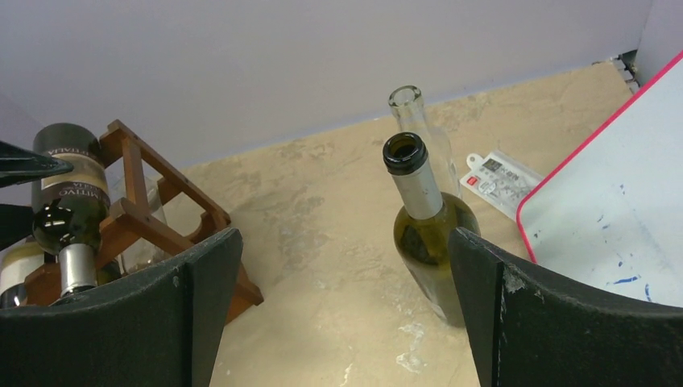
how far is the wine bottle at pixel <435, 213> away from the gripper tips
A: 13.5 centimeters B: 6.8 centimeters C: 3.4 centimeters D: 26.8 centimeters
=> A
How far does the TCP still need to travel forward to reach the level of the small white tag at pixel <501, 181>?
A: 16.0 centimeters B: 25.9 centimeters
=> B
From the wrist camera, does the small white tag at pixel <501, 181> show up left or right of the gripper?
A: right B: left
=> A
